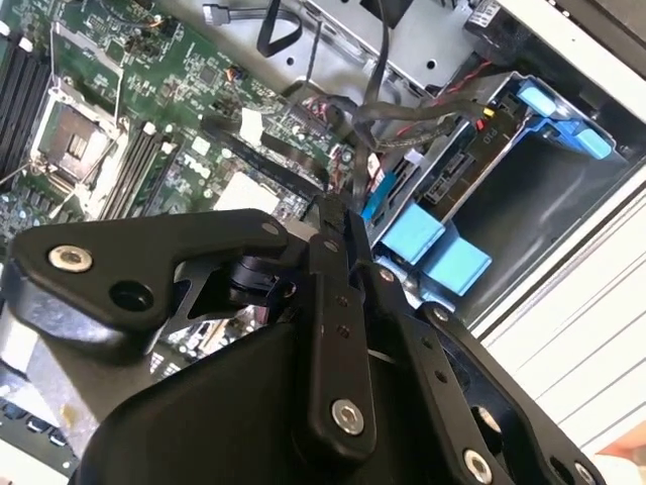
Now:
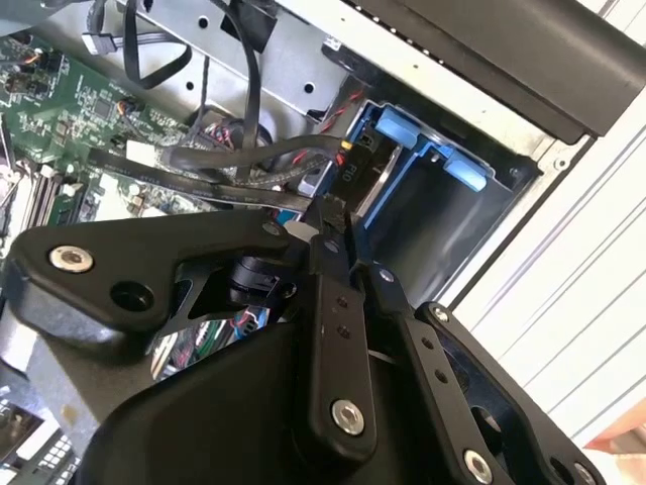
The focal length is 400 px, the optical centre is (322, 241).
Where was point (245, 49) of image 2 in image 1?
[383, 22]
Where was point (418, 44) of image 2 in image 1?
[576, 19]
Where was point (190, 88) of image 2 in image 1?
[290, 63]
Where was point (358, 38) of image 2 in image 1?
[525, 13]
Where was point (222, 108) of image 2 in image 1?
[317, 85]
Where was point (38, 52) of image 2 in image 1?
[158, 18]
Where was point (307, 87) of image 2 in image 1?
[429, 63]
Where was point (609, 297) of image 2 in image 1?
out of view
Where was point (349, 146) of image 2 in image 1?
[491, 112]
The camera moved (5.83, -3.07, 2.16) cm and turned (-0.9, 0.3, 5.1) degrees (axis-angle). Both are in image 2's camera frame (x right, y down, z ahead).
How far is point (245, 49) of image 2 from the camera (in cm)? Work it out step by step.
Same point in image 1: (383, 22)
Lens distortion: small
With the camera's turn undone = (383, 22) rotated by (0.9, -0.3, -5.1) degrees = (361, 9)
Shift in x = 361 - 245 = 116 px
Pixels from centre = 361 - 322 = 39 px
Depth = (focal length * move right - pixels from centre * move ahead) / shift = (400 * 5.83 - 39 * 2.16) / 116 = (2332 - 84.24) / 116 = 2247.76 / 116 = 19.4 cm
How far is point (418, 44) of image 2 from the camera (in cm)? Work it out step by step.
Same point in image 1: (576, 19)
Lens distortion: small
With the camera's turn undone = (576, 19) rotated by (0.9, -0.3, -5.1) degrees = (554, -10)
Shift in x = 554 - 418 = 136 px
Pixels from centre = 554 - 322 = 232 px
Depth = (focal length * move right - pixels from centre * move ahead) / shift = (400 * 5.83 - 232 * 2.16) / 136 = (2332 - 501.12) / 136 = 1830.88 / 136 = 13.5 cm
